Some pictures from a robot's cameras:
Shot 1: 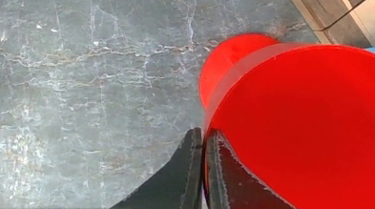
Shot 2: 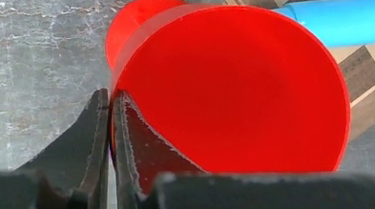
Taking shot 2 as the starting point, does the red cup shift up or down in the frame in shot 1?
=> down
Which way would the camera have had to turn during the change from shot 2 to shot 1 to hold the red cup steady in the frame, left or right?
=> right
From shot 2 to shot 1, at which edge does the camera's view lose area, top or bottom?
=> bottom
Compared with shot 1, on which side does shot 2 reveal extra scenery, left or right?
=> right
